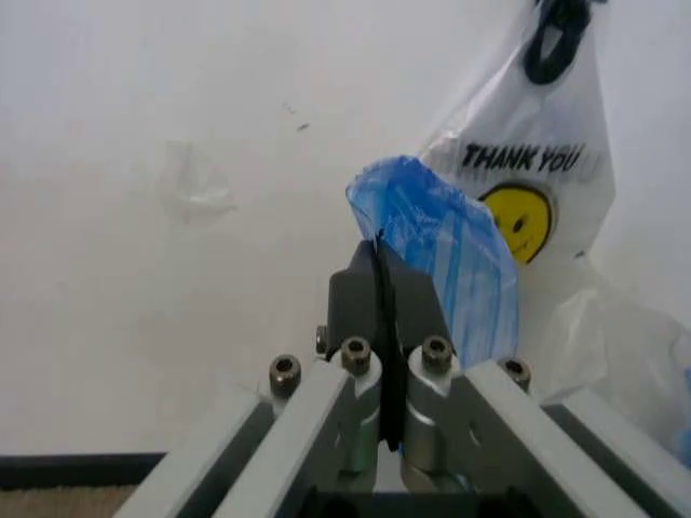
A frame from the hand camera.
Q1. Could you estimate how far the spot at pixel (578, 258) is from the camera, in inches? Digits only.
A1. 19.0

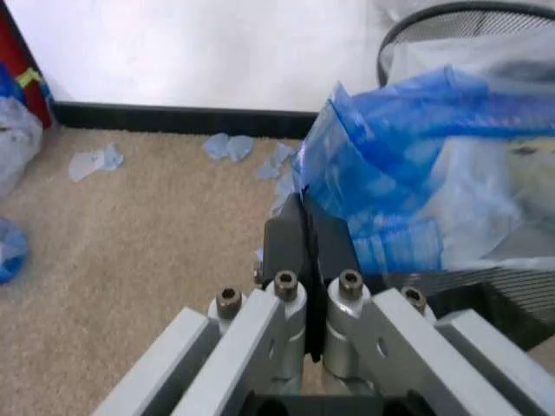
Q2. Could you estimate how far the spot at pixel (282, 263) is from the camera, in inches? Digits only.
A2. 3.9

